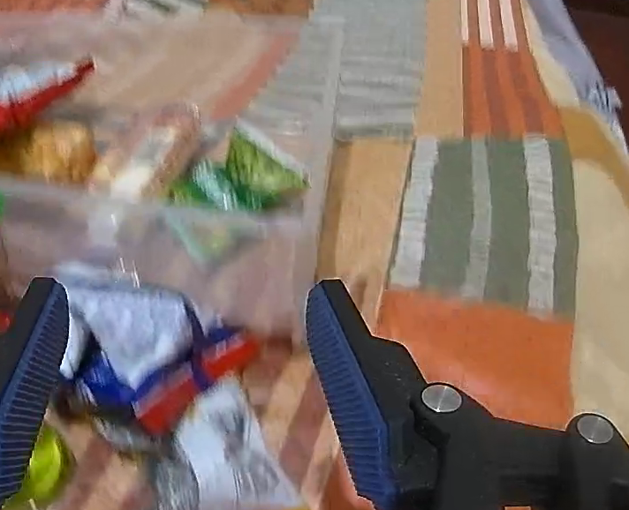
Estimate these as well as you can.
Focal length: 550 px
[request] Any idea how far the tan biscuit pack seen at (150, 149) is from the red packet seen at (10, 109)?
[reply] ~7.8 cm.
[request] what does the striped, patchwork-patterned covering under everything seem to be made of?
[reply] it looks like it's made of fabric.
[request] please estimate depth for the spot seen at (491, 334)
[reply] ~24.6 cm.
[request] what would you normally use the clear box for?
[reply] storing things
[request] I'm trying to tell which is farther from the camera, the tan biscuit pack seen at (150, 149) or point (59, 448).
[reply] The tan biscuit pack seen at (150, 149).
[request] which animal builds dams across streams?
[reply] a beaver
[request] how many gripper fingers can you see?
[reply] there are two gripper fingers.
